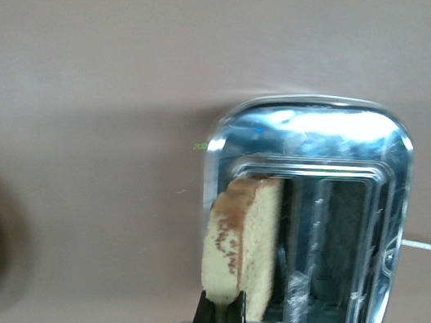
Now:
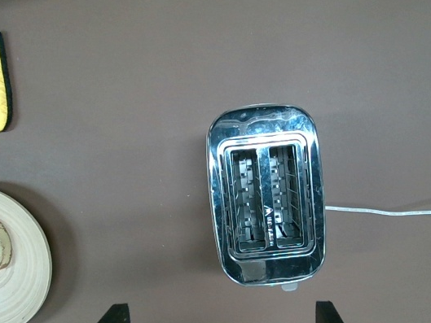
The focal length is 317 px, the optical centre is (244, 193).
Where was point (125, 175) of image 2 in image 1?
[97, 152]
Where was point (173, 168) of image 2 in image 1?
[165, 150]
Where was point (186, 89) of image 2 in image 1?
[196, 32]
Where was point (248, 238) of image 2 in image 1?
hidden
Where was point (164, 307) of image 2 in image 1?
[140, 322]
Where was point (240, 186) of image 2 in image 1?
hidden
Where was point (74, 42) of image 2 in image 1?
out of view
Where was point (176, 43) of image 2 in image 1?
out of view
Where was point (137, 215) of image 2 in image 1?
[111, 207]
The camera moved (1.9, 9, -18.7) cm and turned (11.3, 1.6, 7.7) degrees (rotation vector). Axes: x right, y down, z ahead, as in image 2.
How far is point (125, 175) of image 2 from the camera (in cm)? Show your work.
Match in image 1: (97, 152)
Lens distortion: small
With the camera's turn undone = (97, 152) rotated by (-11.3, -1.6, -7.7) degrees = (86, 235)
Disparity in y = 235 − 175 = 60 px
Pixels from centre = 235 − 193 = 42 px
Depth = (focal length × move down − pixels from centre × move ahead) / disparity = (317 × 9 − 42 × (-18.7)) / 60 = (2853 − (-785.4)) / 60 = 3638.4 / 60 = 60.6 cm
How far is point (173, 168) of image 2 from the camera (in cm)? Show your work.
Match in image 1: (165, 150)
Lens distortion: small
With the camera's turn undone = (165, 150) rotated by (-11.3, -1.6, -7.7) degrees = (155, 224)
Disparity in y = 224 − 168 = 56 px
Pixels from centre = 224 − 193 = 31 px
Depth = (focal length × move down − pixels from centre × move ahead) / disparity = (317 × 9 − 31 × (-18.7)) / 56 = (2853 − (-579.7)) / 56 = 3432.7 / 56 = 61.3 cm
